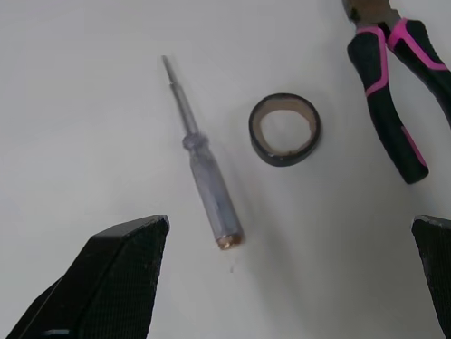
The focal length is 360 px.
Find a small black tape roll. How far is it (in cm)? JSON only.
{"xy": [281, 101], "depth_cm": 21.1}
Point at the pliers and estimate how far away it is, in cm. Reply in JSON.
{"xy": [381, 30], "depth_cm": 21.8}
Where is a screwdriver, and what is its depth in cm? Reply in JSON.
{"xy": [210, 184], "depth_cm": 19.7}
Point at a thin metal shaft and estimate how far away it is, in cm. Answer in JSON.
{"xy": [190, 127], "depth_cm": 20.9}
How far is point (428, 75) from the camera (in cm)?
20.7
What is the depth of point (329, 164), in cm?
20.5
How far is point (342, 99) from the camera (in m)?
0.216
